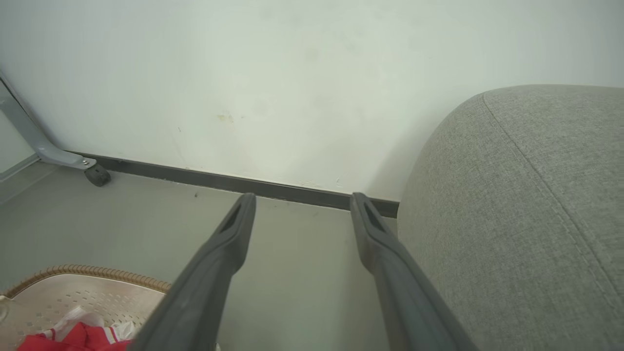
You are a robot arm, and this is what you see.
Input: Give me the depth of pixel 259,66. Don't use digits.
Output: thirty-eight centimetres
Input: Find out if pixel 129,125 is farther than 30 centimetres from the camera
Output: yep
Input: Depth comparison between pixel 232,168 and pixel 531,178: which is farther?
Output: pixel 232,168
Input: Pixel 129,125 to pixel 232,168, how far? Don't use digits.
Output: twenty-six centimetres
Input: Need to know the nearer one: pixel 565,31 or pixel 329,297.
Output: pixel 565,31
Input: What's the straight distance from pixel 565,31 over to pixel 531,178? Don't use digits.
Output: twenty-five centimetres
